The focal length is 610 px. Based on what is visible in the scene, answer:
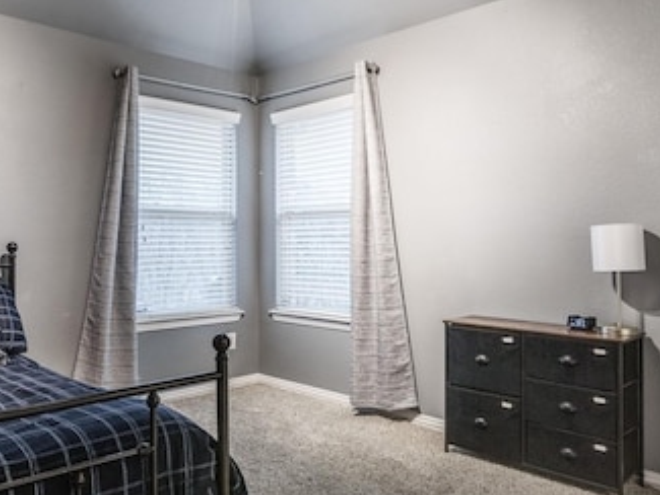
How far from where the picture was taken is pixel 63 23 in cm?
368

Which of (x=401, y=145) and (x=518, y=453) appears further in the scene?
(x=401, y=145)

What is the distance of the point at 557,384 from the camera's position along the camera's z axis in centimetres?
300

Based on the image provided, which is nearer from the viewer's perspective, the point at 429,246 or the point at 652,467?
the point at 652,467

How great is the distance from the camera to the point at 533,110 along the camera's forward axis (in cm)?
340

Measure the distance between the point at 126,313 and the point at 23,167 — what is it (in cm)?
109

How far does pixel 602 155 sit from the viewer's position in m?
3.17

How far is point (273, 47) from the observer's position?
176 inches

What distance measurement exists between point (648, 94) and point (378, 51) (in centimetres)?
168

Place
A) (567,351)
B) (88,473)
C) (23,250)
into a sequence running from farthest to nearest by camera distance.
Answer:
1. (23,250)
2. (567,351)
3. (88,473)

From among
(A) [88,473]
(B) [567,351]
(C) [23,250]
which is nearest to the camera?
(A) [88,473]

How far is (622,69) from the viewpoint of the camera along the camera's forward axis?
10.1 ft

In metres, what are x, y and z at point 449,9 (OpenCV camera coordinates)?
(0.70, -1.41, 3.67)

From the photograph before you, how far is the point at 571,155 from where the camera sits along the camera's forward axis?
10.7 ft

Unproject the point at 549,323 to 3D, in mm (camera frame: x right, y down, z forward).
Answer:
(1138, 398, 3332)

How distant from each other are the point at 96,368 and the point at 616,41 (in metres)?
3.39

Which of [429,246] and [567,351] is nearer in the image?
[567,351]

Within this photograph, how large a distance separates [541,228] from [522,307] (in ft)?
1.46

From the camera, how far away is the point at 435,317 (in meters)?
3.86

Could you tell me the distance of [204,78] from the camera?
14.7 feet

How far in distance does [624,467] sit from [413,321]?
1.43 meters

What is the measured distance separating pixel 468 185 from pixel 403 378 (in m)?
1.25

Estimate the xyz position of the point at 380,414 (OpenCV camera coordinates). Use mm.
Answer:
(315, 1080, 4018)
